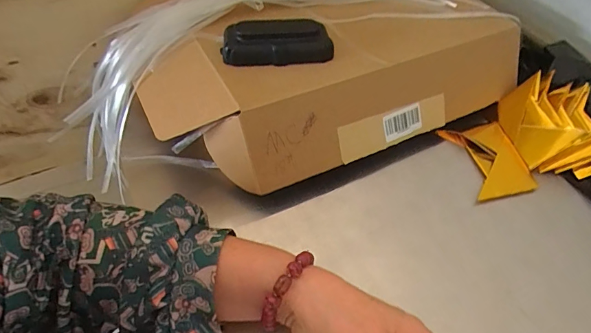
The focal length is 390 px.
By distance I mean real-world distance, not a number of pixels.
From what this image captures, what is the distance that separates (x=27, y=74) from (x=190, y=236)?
0.35 meters

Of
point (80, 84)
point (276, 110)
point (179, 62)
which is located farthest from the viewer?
point (80, 84)

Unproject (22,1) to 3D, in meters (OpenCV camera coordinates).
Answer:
(-0.290, -0.175, 0.419)

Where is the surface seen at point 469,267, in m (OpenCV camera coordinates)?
(0.159, 0.092, 0.362)

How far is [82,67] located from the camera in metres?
0.50

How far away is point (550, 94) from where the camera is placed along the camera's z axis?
465 millimetres

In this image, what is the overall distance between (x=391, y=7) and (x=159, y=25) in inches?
10.51

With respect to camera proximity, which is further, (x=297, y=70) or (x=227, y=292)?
(x=297, y=70)

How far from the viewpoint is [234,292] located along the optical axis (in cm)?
28.0

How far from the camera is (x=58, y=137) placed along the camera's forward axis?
574 millimetres

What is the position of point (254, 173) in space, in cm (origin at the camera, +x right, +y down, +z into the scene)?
(-3.9, 0.7, 37.5)

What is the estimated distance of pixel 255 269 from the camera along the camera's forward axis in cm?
27.4

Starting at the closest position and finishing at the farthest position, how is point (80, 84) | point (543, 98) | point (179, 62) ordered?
point (179, 62) → point (543, 98) → point (80, 84)

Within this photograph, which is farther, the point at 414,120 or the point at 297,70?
the point at 414,120

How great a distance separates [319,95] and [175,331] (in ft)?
0.77

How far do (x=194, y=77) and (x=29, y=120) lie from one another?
11.89 inches

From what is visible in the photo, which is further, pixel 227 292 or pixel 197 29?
pixel 197 29

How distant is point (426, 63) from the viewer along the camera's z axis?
1.354 ft

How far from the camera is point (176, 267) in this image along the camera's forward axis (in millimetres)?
278

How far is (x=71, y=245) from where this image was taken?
0.29 m

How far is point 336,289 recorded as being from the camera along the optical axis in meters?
0.27

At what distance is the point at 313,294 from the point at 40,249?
192mm

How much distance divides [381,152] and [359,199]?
0.06 m
